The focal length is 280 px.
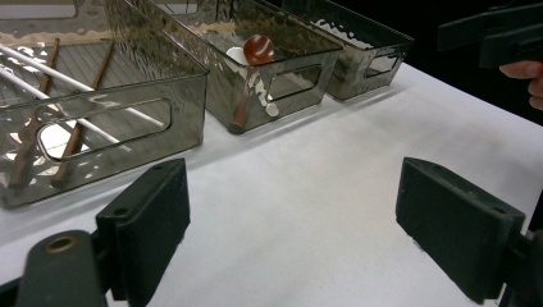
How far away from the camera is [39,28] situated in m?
0.333

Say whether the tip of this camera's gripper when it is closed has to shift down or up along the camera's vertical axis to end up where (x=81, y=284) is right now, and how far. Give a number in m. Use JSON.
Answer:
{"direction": "down", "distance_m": 0.016}

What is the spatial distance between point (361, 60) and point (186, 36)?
214mm

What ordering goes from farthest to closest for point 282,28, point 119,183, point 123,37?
point 282,28 → point 123,37 → point 119,183

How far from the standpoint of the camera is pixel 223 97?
273 millimetres

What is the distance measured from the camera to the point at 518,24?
255 mm

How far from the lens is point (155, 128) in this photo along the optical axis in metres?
0.264

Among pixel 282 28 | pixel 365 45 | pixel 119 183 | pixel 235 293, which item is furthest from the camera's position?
pixel 365 45

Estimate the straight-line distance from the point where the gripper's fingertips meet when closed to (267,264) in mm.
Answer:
105

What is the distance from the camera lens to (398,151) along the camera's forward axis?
1.071 feet

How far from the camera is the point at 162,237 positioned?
3.01 inches

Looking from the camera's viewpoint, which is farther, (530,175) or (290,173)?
(530,175)

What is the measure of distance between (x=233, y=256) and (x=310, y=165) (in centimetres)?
12.4

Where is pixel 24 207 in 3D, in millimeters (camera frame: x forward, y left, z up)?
(185, 165, -37)

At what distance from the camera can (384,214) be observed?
24.7cm

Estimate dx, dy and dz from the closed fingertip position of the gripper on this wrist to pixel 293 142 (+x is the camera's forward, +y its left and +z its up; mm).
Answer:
(186, -15, 18)

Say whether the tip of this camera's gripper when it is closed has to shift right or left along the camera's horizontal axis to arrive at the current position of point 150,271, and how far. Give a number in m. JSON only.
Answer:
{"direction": "left", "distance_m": 0.041}

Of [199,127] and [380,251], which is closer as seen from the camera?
[380,251]

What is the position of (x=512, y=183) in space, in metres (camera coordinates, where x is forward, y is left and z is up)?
(0.325, -0.287, -0.036)

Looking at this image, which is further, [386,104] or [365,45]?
[365,45]

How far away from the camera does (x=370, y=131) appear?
0.348m

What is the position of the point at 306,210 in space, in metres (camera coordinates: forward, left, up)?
(0.233, -0.031, -0.048)

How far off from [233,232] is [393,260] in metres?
0.125

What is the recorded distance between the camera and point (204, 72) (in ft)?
0.723

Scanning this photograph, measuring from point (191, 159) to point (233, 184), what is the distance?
0.154ft

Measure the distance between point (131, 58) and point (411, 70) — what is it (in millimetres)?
497

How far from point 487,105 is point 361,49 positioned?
1.039 ft
